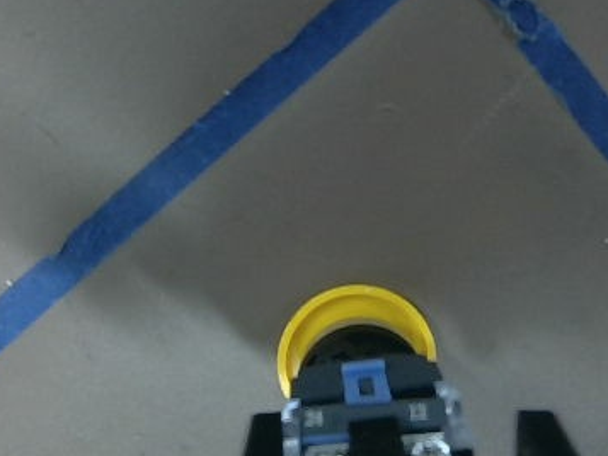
Input: how far away is the point at (225, 344) from the camera in this shot
Answer in inches. Format: JSON
Output: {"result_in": 7.9}
Input: How far is the point at (603, 293) away from the point at (225, 344) in inches? Format: JSON
Output: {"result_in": 3.8}
Input: Could you work out the distance between the point at (256, 46) and the point at (235, 358) in inches? Format: JSON
Output: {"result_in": 3.0}
Input: Can you tell how far the point at (208, 123) is from the camera in inches? Format: JSON
Output: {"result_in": 7.3}
Input: Give an estimate of the distance between the point at (508, 108) and the point at (208, 123). Answer in inches. Format: JSON
Output: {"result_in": 2.8}
Input: Depth to the point at (203, 72), please. Answer in inches. Format: JSON
Output: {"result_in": 7.2}
Input: What is the depth value of the point at (603, 293) in inches? Format: JSON
Output: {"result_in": 7.8}
